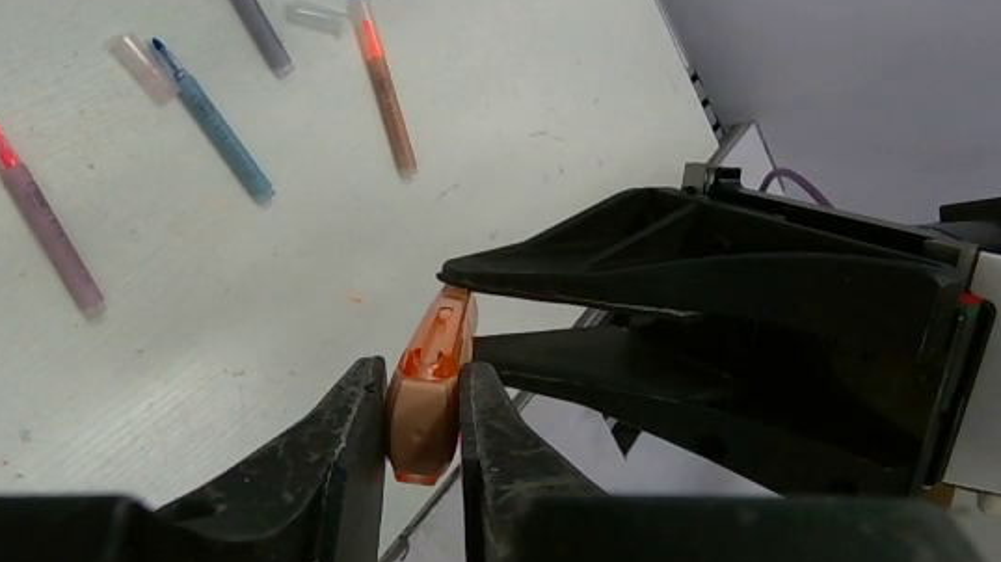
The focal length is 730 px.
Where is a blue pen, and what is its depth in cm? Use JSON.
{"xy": [198, 103], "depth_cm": 40.7}
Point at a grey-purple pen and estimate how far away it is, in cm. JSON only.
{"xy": [21, 185], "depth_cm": 34.9}
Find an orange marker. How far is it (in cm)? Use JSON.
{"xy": [360, 13], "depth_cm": 48.7}
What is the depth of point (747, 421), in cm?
19.0
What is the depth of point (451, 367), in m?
0.145
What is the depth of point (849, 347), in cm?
18.5
